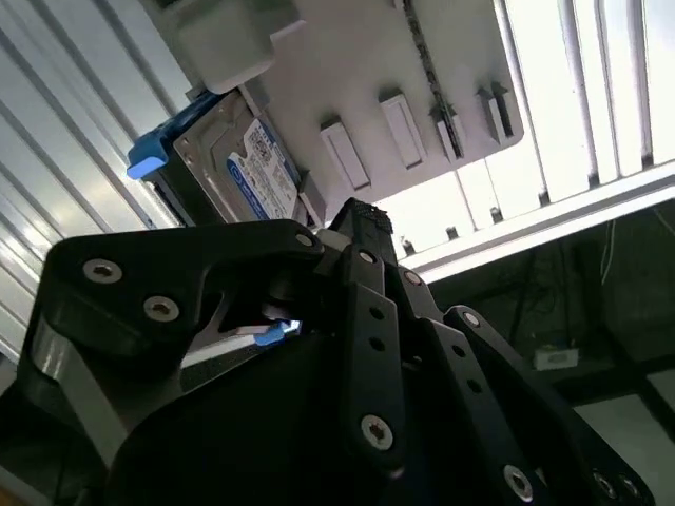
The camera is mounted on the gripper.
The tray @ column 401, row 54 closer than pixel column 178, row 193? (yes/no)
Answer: no
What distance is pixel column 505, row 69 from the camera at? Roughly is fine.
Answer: 29 centimeters
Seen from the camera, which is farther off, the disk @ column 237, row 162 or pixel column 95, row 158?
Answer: pixel column 95, row 158
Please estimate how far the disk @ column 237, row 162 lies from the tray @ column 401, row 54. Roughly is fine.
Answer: 14 centimeters
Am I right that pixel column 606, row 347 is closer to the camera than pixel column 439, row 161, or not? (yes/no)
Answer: no
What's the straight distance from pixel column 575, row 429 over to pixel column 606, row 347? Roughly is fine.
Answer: 175 centimeters
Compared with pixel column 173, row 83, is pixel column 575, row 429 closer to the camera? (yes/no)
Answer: yes
